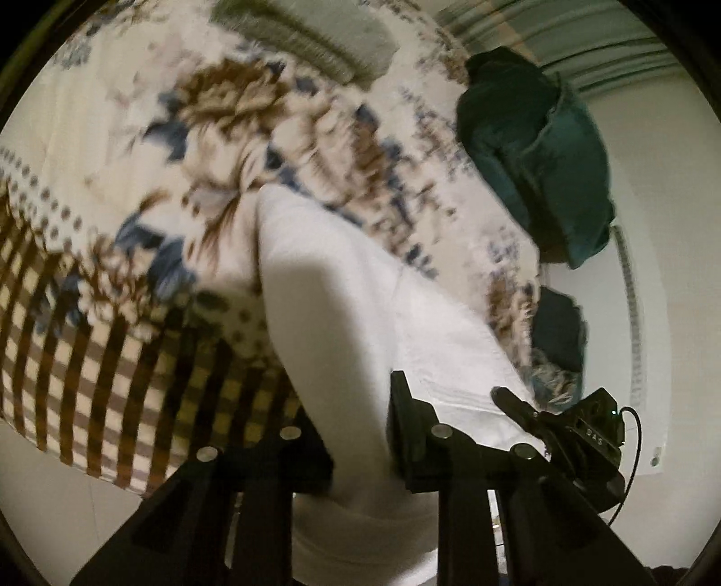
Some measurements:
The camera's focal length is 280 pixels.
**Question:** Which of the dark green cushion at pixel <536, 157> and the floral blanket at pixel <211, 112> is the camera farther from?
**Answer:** dark green cushion

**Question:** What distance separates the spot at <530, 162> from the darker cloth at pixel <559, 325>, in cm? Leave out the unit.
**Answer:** 45.3

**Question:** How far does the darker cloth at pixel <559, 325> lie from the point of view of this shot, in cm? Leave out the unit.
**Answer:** 64.6

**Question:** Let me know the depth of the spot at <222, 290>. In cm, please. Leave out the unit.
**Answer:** 21.2

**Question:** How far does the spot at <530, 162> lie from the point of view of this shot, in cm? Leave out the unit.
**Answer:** 48.1

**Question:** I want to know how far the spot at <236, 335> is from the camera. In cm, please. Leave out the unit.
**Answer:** 22.6

